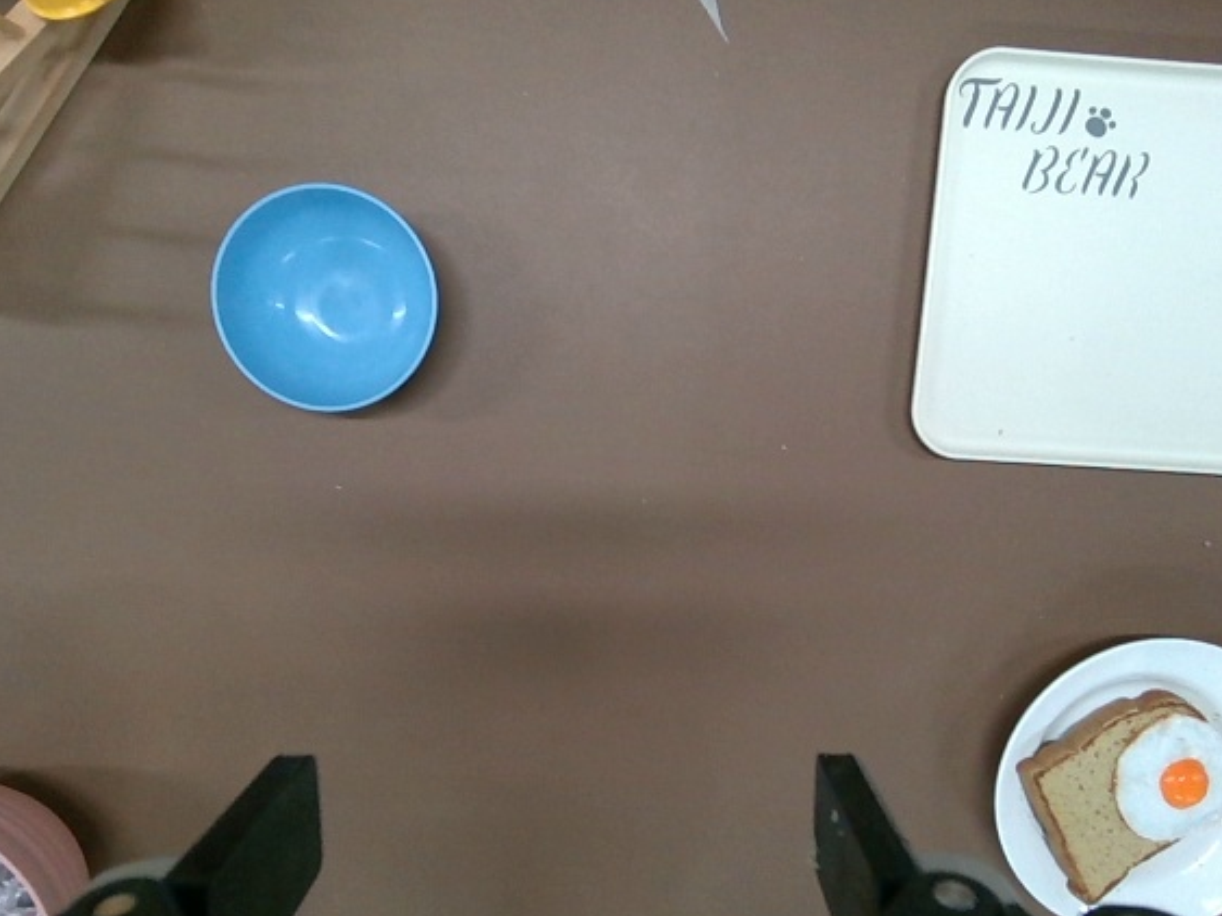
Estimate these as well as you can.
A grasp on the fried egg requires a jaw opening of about 8.8 centimeters.
